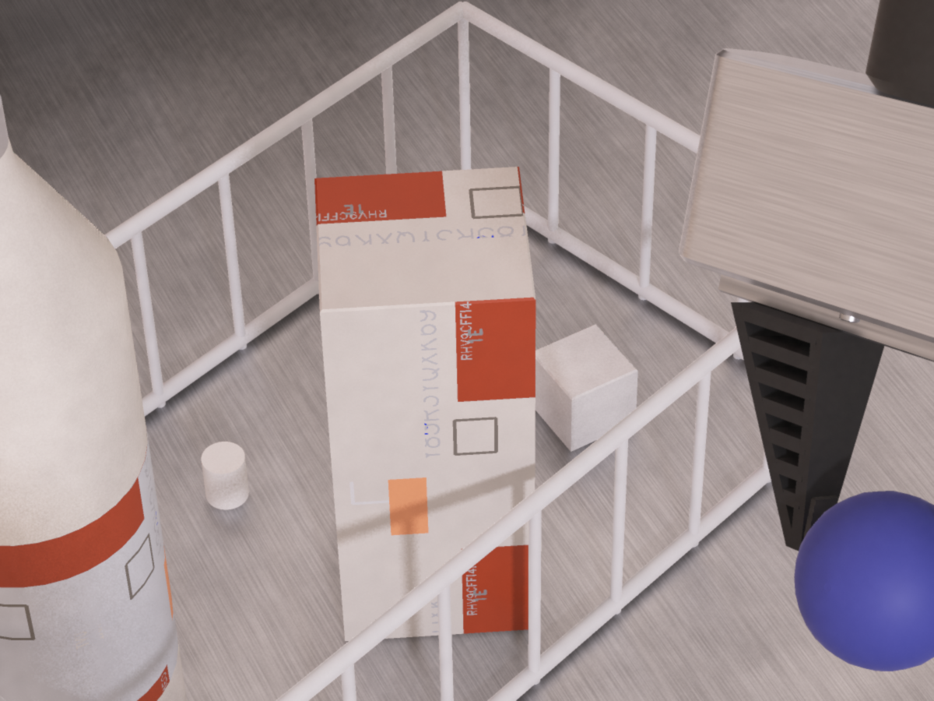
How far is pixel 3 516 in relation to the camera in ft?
2.863

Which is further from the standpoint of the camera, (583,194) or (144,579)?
(583,194)

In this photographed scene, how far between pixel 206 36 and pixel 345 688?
1.637 ft

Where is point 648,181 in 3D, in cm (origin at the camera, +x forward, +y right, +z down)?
(113.4, 7.9, -7.3)

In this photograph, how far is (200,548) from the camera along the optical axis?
1.085 m

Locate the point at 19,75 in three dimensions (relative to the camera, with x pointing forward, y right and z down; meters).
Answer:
(1.305, -0.223, -0.137)

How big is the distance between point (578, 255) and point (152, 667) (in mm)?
329

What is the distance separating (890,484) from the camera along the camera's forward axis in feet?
3.623

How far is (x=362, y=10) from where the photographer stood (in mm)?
1338

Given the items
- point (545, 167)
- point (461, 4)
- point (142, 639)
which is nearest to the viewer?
point (142, 639)

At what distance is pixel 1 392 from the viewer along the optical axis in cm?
83.2

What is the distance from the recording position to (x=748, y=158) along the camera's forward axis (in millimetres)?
632

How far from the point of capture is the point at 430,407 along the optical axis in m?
0.956

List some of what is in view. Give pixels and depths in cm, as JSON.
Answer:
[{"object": "box", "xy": [428, 388], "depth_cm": 94.8}, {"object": "cap", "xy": [225, 475], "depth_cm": 108.4}]

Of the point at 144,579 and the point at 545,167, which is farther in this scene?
the point at 545,167

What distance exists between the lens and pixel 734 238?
25.01 inches

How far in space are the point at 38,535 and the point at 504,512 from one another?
0.198 m

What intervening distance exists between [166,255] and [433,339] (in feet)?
1.017
